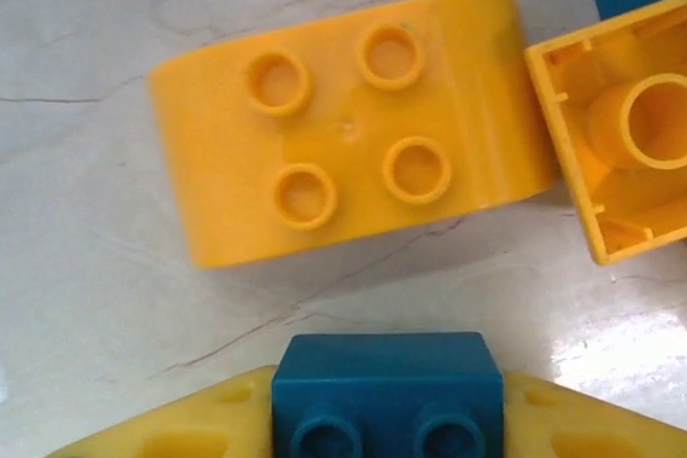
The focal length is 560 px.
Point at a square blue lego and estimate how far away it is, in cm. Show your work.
Position in the image: (389, 430)
Opposite edges: (273, 431), (502, 431)
Size in pixels = 502 − 273 = 229 px
Real size ≈ 3.0 cm
Distance from the camera = focal length × real size / size in pixels = 560 × 3.0 / 229 = 7.3 cm
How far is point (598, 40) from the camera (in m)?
0.076
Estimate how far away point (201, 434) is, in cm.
7.0
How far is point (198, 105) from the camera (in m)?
0.080
